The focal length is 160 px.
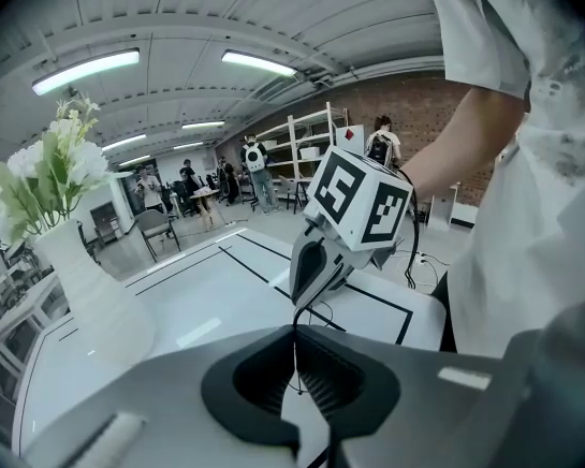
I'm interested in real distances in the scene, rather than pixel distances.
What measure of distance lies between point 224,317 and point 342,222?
220mm

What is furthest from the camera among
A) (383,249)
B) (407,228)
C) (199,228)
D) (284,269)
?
(199,228)

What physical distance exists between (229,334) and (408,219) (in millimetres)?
3007

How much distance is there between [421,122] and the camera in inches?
79.94

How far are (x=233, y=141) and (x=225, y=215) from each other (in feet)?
11.112

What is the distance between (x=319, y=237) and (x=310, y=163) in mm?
3917

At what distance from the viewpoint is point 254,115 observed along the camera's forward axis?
4596mm

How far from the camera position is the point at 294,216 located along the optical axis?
3.333 m

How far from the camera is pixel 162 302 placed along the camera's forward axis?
0.834 feet

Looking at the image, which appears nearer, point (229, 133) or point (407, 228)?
point (407, 228)

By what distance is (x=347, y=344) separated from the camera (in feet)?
0.234

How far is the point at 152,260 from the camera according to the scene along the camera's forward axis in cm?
226.4

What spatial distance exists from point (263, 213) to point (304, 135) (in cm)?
221.2

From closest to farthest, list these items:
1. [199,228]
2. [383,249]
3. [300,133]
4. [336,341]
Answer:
[336,341] → [383,249] → [199,228] → [300,133]

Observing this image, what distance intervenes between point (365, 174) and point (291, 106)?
4953mm

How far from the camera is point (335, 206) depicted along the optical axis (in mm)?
146

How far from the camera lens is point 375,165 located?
130 millimetres

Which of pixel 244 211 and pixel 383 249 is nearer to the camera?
pixel 383 249

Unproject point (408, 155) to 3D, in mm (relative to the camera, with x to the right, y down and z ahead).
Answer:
(2092, -1467, 2426)

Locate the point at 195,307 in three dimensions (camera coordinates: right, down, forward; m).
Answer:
(-0.170, 0.127, 0.241)

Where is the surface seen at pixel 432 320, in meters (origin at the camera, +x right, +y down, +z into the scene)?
(0.191, 0.115, 0.160)

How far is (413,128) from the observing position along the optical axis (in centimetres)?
216.2
